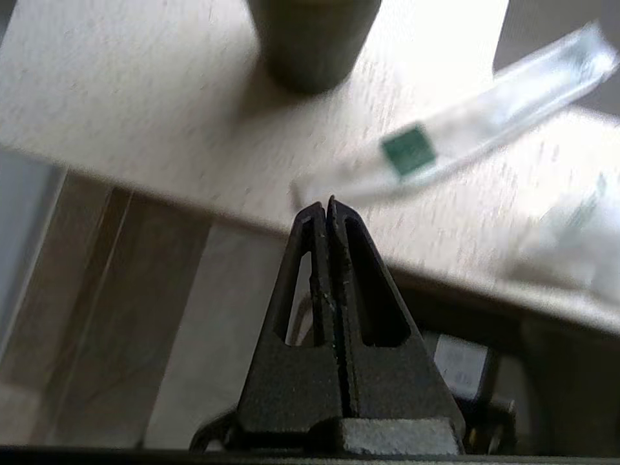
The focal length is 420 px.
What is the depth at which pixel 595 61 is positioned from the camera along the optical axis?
0.880 ft

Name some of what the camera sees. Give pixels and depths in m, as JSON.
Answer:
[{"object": "small puffy packet", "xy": [588, 248], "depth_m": 0.247}, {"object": "counter", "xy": [136, 116], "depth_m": 0.267}, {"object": "long thin packet", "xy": [459, 130], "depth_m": 0.260}]

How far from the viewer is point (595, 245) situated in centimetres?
24.7

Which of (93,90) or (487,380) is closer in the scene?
(93,90)

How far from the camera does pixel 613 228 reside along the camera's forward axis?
0.249 m

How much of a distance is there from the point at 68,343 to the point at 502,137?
54.1cm

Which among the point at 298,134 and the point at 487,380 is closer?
the point at 298,134

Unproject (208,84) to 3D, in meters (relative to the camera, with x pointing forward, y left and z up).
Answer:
(0.271, 0.066, 0.095)

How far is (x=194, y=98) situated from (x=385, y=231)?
149 mm

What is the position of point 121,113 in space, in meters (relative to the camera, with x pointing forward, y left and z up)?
(0.267, 0.121, 0.076)

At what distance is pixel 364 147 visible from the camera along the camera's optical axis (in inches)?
10.40

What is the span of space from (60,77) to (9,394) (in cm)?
42.9

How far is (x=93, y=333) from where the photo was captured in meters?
0.599

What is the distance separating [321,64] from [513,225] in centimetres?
15.1

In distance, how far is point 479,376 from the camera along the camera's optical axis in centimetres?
86.1

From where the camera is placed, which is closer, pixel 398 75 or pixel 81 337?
pixel 398 75

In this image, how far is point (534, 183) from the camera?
268mm

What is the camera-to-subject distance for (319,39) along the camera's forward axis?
0.660 ft
